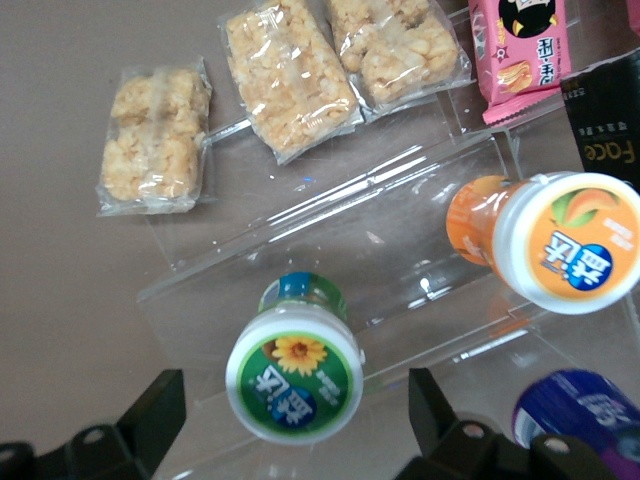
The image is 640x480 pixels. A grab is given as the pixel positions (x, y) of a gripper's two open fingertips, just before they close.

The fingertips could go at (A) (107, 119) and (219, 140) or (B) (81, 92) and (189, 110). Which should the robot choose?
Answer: A

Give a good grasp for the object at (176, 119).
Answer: [[102, 142], [221, 156]]

